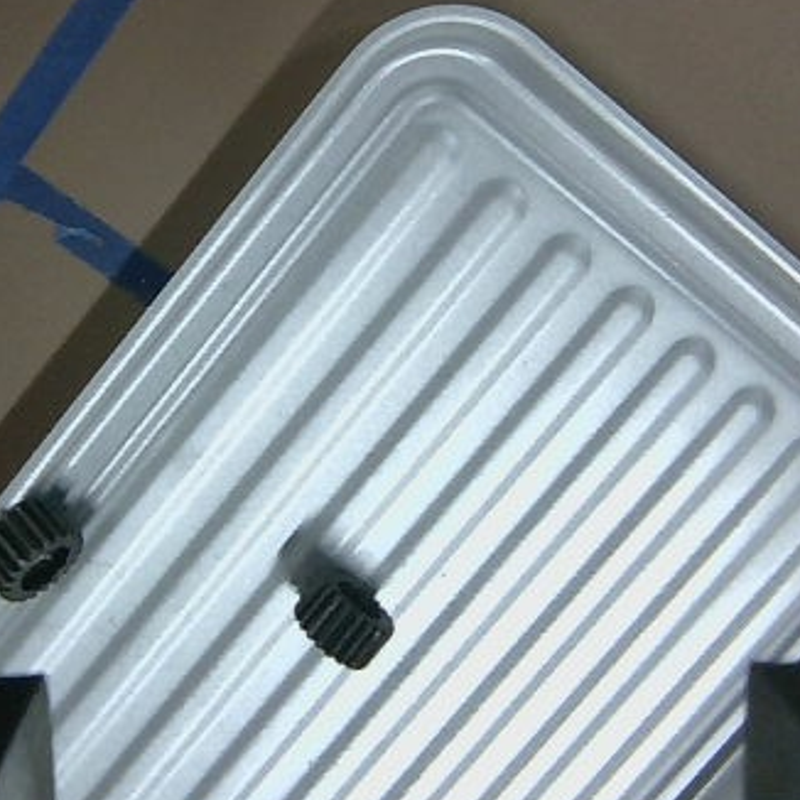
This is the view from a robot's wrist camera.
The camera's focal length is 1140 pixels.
Which way and how far, on each of its three axes, should the hand travel to reach the ribbed metal tray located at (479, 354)?
1. right 28 mm; up 29 mm; forward 108 mm
2. left 28 mm; down 29 mm; forward 108 mm
3. left 28 mm; up 29 mm; forward 108 mm
4. right 28 mm; down 29 mm; forward 108 mm
Answer: 1.
How far must the arm move sideways so the gripper is aligned with the small black toothed bearing gear located at (33, 541)?
1. left 71 mm
2. right 71 mm
Answer: 1.
What distance is the small black toothed bearing gear located at (33, 541) from the camera at?
1. 246 mm
2. 402 mm
3. 151 mm
Answer: 1.
